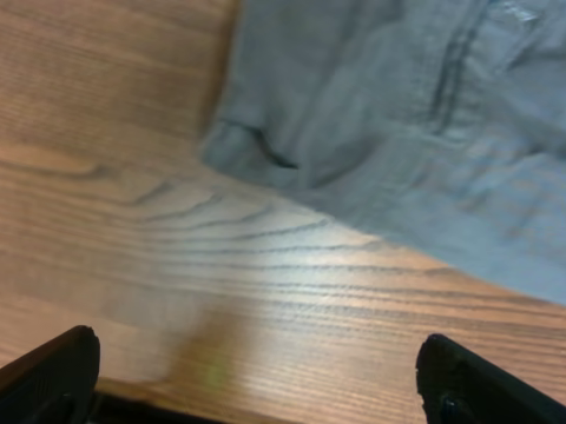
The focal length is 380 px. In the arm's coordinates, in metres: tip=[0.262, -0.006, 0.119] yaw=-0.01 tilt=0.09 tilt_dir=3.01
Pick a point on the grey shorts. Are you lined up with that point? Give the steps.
Grey shorts: at (430, 116)
Spot straight below the gripper: (281, 173)
Gap right in the picture ≈ 0.074 m
Gap up in the picture ≈ 0.034 m
Picture right, in the arm's axes = (cos(yaw), sin(yaw)) = (cos(-0.01), sin(-0.01)) = (1.000, -0.010)
Picture up, in the arm's axes = (-sin(yaw), cos(yaw)) = (0.010, 1.000)
Move = gap right × picture right + gap up × picture up = 0.074 × (1.000, -0.010) + 0.034 × (0.010, 1.000) = (0.074, 0.033) m
Goal = tip + move = (0.262, -0.006) + (0.074, 0.033) = (0.336, 0.027) m
Length of the move = √(0.074² + 0.033²) = 0.081 m
Lined up (within 0.02 m)? 0.081 ≥ 0.02, so no
